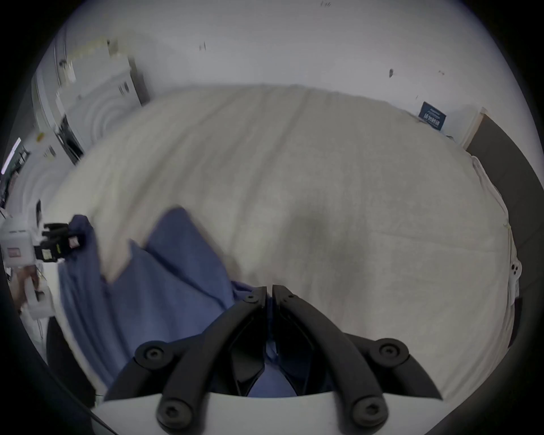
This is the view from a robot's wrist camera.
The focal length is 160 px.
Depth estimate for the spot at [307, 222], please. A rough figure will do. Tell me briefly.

The depth of the spot at [307, 222] is 7 in.

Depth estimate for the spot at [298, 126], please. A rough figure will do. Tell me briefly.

The depth of the spot at [298, 126] is 12 in.

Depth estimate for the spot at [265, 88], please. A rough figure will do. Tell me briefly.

The depth of the spot at [265, 88] is 20 in.

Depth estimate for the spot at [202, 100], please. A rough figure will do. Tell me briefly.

The depth of the spot at [202, 100] is 18 in.

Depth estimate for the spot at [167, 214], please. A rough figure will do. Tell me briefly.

The depth of the spot at [167, 214] is 7 in.

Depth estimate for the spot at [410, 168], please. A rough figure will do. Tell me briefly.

The depth of the spot at [410, 168] is 9 in.

